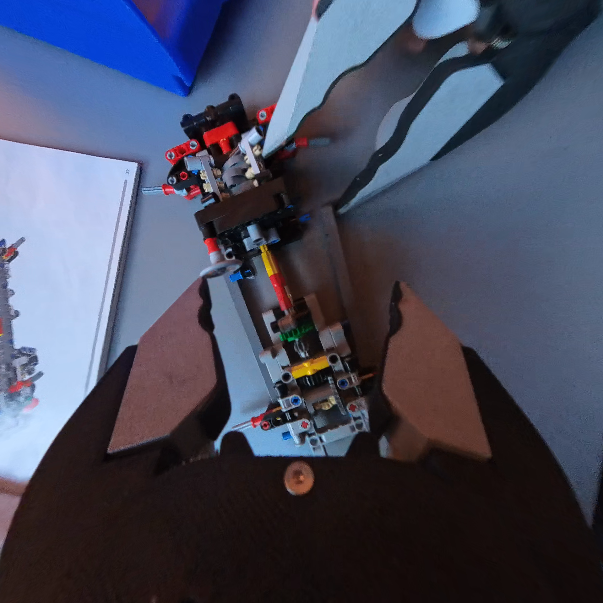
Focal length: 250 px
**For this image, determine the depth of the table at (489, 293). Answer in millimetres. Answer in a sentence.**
From the lens, the table at (489, 293) is about 181 millimetres away.

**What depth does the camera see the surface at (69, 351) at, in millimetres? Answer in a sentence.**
The distance from the camera to the surface at (69, 351) is 188 millimetres.

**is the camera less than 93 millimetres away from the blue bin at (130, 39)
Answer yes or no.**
No

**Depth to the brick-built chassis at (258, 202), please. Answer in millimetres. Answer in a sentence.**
The brick-built chassis at (258, 202) is at a depth of 141 millimetres.

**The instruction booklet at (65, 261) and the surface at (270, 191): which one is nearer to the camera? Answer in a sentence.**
From the camera's viewpoint, the closer of the instruction booklet at (65, 261) and the surface at (270, 191) is the surface at (270, 191).

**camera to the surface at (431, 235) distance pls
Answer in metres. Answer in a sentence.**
In camera coordinates, the surface at (431, 235) has a depth of 0.183 metres.

